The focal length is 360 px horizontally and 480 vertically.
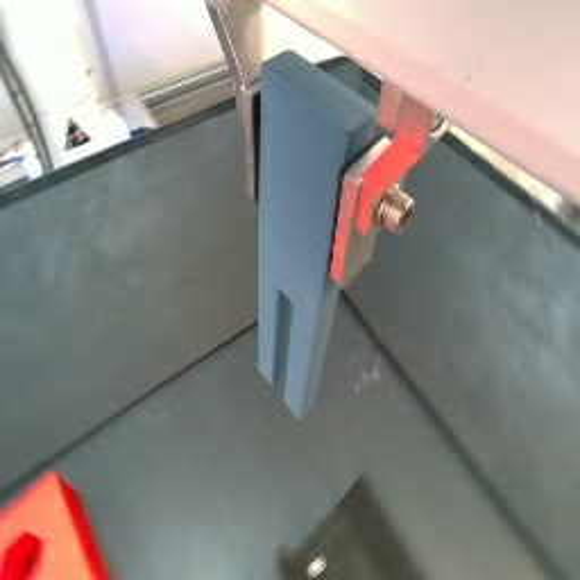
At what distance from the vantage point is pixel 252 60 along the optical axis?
0.395 feet

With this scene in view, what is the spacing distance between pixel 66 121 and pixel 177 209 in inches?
8.44

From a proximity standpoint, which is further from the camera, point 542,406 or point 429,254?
point 429,254

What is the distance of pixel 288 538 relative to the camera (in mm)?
366

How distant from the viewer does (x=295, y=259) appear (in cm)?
15.6

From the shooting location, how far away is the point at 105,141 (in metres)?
0.545

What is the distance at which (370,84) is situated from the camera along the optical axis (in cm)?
55.0

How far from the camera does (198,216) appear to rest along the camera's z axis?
44.9cm

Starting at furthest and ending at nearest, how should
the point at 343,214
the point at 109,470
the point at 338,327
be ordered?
the point at 338,327
the point at 109,470
the point at 343,214

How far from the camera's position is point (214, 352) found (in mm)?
473

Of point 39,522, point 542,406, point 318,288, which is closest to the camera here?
point 318,288

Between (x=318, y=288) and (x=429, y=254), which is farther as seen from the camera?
(x=429, y=254)

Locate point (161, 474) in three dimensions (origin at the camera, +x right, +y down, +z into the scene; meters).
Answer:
(-0.136, 0.153, 0.396)

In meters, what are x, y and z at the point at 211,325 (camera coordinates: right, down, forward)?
(-0.093, 0.032, 0.465)

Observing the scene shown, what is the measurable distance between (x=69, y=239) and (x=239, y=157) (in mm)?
214

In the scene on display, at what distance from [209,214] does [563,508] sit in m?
0.451

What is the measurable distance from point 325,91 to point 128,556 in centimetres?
38.8

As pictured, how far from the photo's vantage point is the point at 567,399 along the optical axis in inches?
13.92

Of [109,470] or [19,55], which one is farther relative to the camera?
[19,55]

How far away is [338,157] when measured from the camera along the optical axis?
11.2cm

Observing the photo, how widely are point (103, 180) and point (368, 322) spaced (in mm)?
356

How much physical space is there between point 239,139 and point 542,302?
1.252 feet

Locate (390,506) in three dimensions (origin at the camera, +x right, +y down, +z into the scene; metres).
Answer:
(0.116, 0.173, 0.381)
